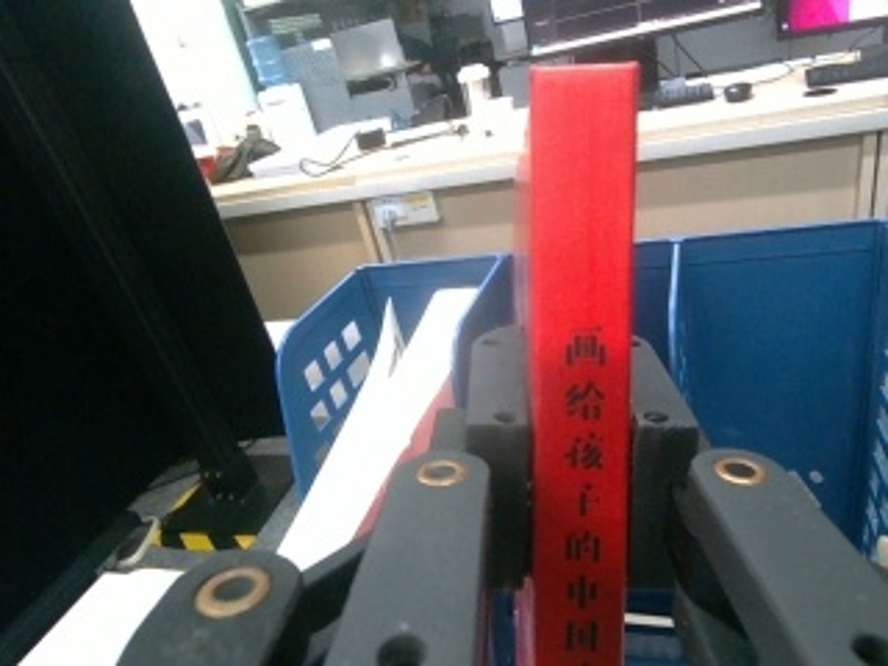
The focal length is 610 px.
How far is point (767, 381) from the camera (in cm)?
29.4
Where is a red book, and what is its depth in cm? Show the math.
Location: (578, 167)
Endpoints: (531, 363), (628, 365)
Apparent size = √((628 − 531)² + (365 − 363)²) = 97 px
Real size ≈ 1.2 cm
Depth = focal length × real size ÷ apparent size = 610 × 1.2 ÷ 97 = 7.5 cm
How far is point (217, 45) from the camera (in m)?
4.203
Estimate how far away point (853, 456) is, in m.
0.302
